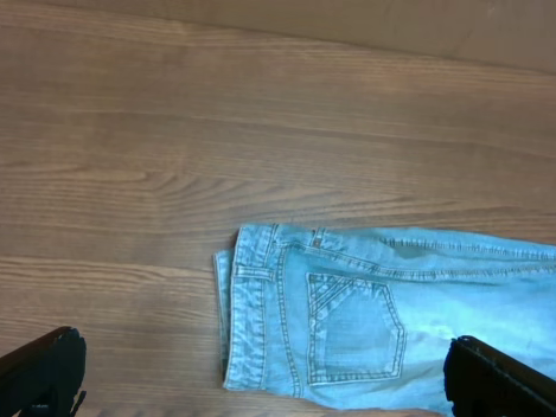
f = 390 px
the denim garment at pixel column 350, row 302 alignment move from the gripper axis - right 10.2 cm / down 23.8 cm
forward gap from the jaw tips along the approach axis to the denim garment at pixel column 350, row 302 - 31.2 cm
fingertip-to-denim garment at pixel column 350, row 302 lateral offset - right 10.2 cm
